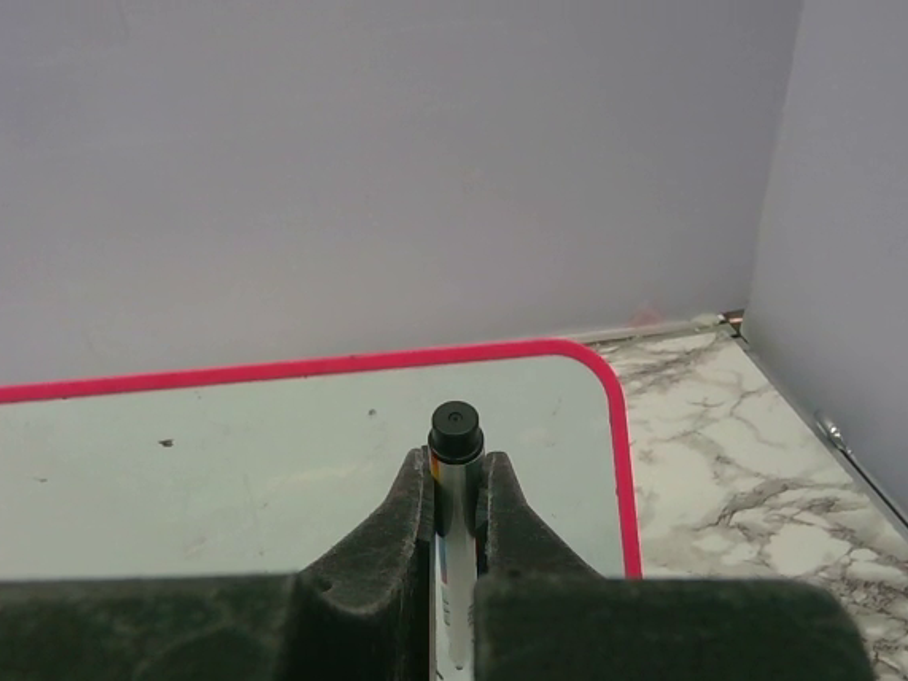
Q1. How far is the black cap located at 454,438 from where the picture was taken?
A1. It's roughly 0.121 m from the lens.

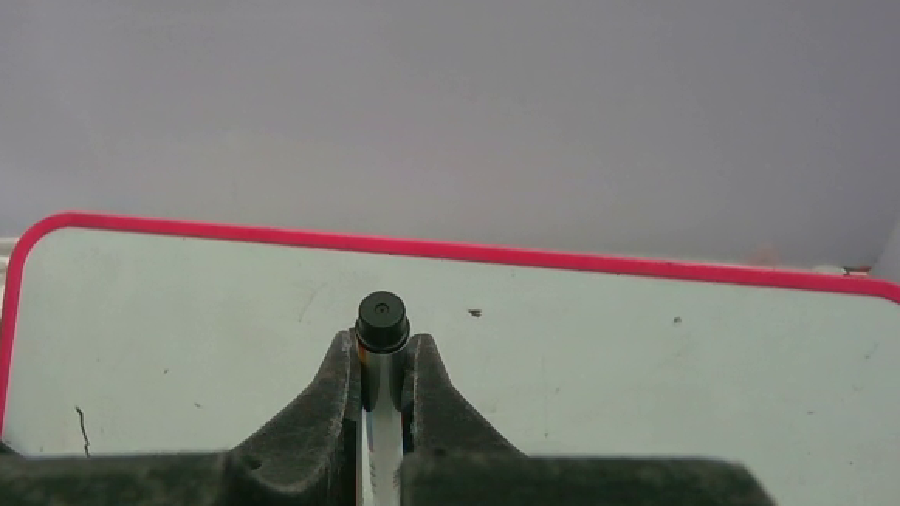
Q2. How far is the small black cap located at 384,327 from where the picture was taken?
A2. It's roughly 0.119 m from the lens.

